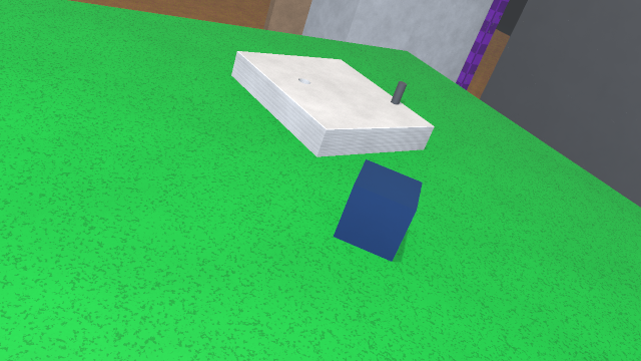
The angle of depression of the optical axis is 28 degrees.
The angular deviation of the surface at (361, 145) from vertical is 0 degrees.
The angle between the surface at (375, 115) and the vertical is 90 degrees.
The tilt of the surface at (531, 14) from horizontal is 90 degrees.
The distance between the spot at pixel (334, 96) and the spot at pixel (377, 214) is 7 inches.
